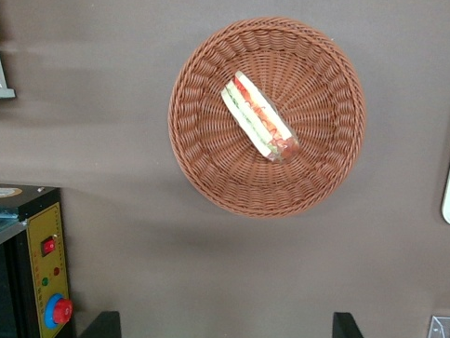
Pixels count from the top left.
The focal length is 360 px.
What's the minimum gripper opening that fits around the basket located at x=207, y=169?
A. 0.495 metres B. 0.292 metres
B.

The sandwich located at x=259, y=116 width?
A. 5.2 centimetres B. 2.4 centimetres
A.

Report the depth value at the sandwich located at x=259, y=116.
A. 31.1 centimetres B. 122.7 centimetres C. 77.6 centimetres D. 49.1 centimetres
D.

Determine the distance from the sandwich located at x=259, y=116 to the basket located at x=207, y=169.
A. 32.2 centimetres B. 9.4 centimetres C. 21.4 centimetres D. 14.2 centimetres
D.

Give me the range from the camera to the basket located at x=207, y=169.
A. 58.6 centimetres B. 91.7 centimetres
A.

